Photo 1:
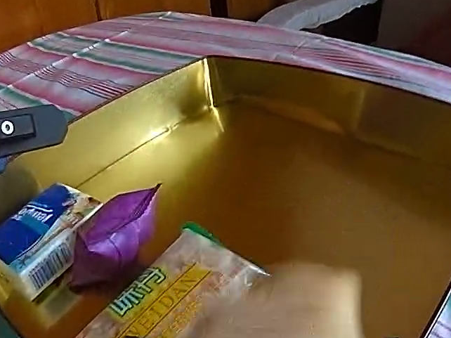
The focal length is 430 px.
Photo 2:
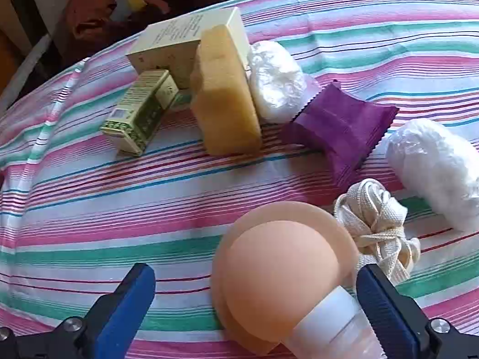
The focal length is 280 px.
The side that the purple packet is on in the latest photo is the right.
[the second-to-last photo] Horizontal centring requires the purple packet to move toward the right.
